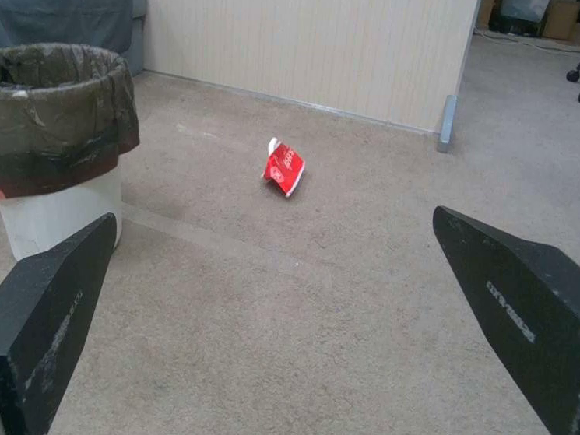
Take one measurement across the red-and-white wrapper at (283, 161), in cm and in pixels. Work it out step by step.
Real size ≈ 9.1 cm
Opposite edges: (272, 179), (292, 149)
Size in pixels = √((292 - 272)² + (179 - 149)²) = 36 px
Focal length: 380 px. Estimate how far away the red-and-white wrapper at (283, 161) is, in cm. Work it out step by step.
Depth = focal length × real size / size in pixels = 380 × 9.1 / 36 = 96.1 cm
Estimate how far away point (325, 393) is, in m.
0.511
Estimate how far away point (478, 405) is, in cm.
50.7
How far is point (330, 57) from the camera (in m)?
1.387
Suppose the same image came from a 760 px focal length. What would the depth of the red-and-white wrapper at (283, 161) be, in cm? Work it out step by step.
Depth = focal length × real size / size in pixels = 760 × 9.1 / 36 = 192.1 cm
